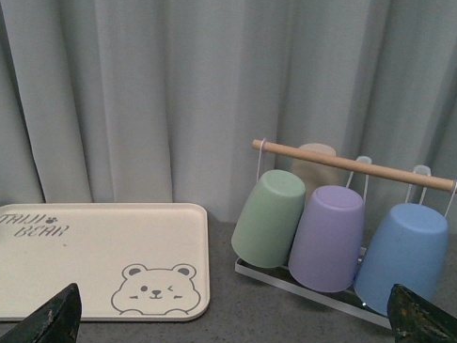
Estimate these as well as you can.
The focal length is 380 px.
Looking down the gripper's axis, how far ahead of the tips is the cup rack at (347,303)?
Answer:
about 26 centimeters
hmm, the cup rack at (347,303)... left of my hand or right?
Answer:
right
